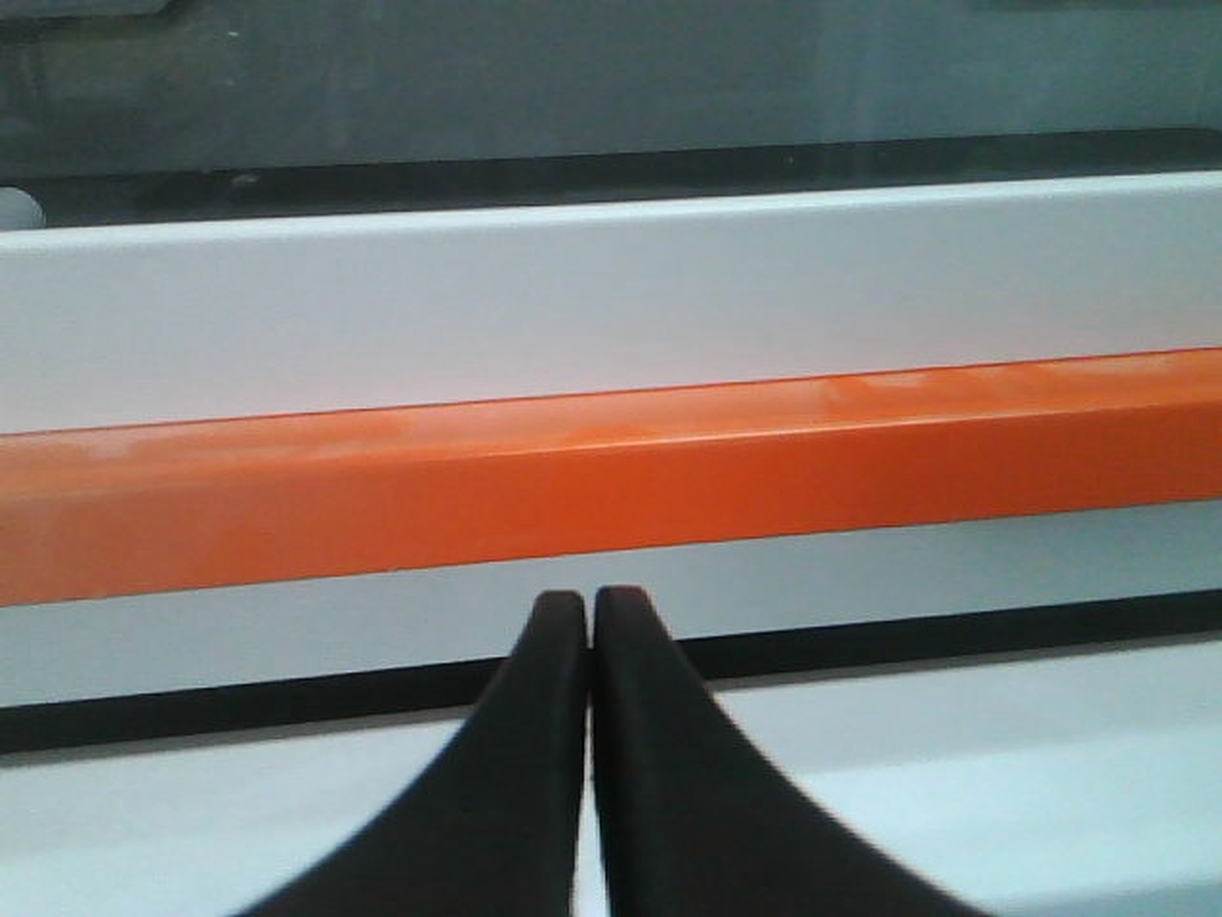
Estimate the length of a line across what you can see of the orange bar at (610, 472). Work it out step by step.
Real size ≈ 3.0 cm
Endpoints: (605, 395), (616, 549)
Apparent size = √((616 - 605)² + (549 - 395)²) = 154 px
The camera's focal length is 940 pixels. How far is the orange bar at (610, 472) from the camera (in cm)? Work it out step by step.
Depth = focal length × real size / apparent size = 940 × 3.0 / 154 = 18.3 cm
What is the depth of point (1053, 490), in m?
0.183
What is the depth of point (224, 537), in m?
0.165
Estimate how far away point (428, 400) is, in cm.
18.2
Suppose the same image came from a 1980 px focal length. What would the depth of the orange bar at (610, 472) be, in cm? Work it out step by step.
Depth = focal length × real size / apparent size = 1980 × 3.0 / 154 = 38.6 cm
